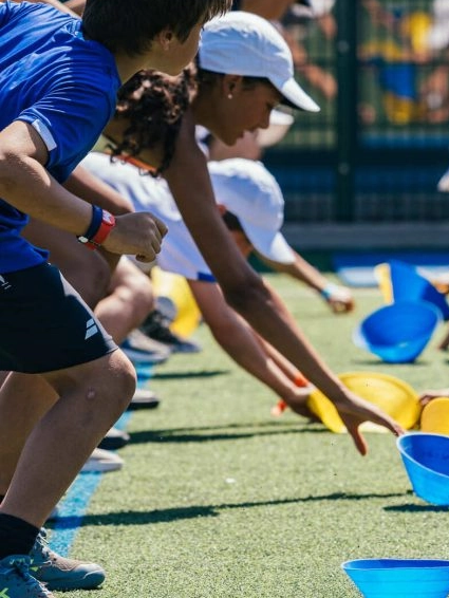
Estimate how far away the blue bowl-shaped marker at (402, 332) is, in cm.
1154.8
